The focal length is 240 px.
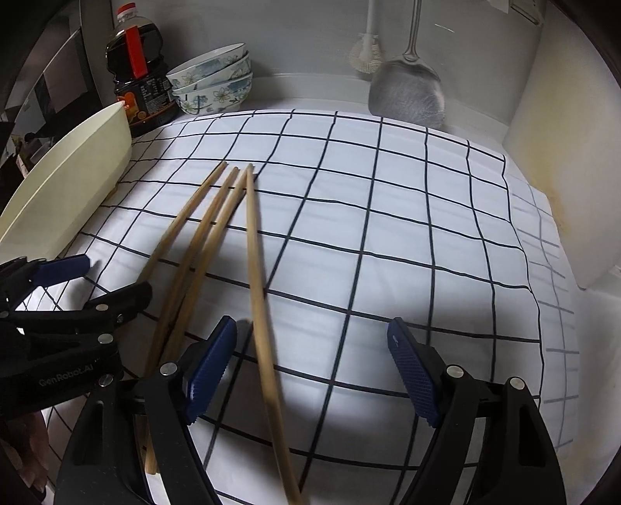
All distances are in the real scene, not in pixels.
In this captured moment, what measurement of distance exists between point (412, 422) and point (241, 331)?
0.101m

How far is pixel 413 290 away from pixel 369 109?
8.90 inches

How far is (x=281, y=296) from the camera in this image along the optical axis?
13.1 cm

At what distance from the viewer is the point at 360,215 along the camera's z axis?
0.533ft

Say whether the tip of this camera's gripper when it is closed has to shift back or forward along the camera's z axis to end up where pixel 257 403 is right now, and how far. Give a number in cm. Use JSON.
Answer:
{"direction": "back", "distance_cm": 2.9}

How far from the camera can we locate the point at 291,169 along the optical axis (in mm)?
191

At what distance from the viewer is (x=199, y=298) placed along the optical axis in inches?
5.07

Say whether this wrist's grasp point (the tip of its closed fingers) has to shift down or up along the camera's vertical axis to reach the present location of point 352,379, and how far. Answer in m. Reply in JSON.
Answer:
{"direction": "down", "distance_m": 0.020}

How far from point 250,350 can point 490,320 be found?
0.466 ft

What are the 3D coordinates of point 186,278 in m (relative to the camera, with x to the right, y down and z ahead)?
(-0.078, 0.009, 0.135)

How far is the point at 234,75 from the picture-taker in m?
0.217

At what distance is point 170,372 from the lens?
0.221ft

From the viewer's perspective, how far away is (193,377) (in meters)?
0.069

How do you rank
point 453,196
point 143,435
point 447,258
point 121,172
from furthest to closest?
point 121,172, point 453,196, point 447,258, point 143,435

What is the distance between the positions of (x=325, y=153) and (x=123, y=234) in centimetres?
19.3

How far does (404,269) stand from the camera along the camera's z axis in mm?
138

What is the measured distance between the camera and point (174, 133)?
236mm

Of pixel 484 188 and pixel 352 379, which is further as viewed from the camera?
pixel 484 188

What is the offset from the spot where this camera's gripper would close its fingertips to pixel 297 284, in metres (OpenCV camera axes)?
(-0.009, -0.026, 0.005)

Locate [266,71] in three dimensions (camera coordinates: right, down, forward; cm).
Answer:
(-7.1, -30.1, 27.8)

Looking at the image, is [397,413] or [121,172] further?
[121,172]

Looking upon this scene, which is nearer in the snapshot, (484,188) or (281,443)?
(281,443)

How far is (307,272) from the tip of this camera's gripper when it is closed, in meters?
0.034

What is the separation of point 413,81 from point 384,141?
0.098 metres

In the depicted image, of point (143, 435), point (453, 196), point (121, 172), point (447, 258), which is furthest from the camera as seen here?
point (121, 172)

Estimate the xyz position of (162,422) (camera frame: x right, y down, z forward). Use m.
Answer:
(-0.042, 0.044, 0.047)

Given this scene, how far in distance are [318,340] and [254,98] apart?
374mm
